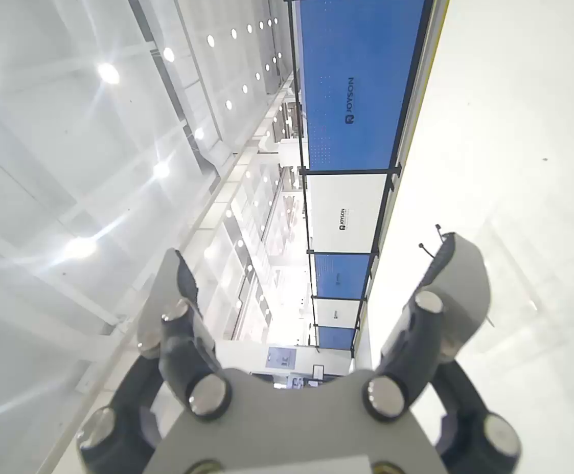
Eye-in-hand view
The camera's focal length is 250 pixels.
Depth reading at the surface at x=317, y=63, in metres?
around 1.86 m
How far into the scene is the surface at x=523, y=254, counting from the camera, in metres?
around 0.17 m
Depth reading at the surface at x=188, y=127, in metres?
around 4.48 m
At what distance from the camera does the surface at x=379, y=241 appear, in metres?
around 3.20 m
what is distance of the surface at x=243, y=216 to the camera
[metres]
around 6.10 m
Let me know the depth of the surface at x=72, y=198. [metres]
around 2.88 m
